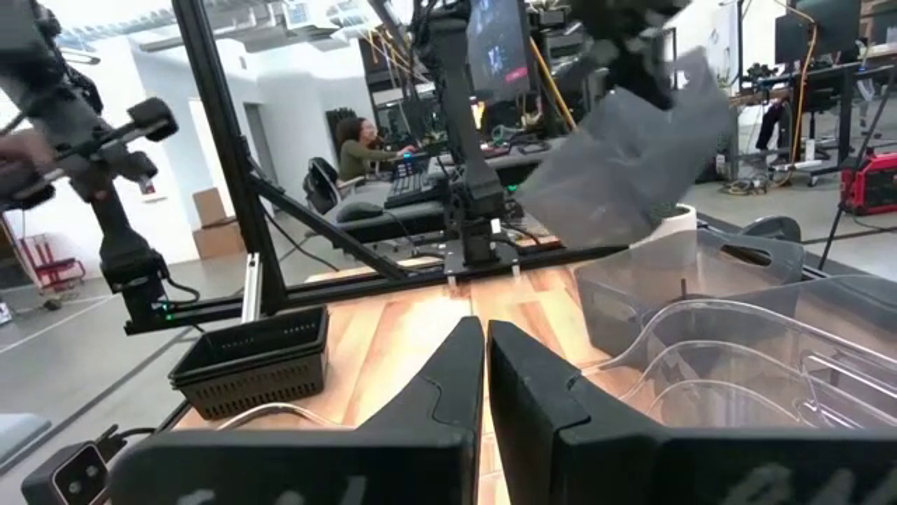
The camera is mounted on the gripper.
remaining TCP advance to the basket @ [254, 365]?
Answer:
Roughly 30.7 cm ahead of the tips.
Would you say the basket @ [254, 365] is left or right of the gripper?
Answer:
Left, I think.
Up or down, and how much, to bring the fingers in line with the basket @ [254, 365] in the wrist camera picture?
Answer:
Estimate: 21.9 cm down.
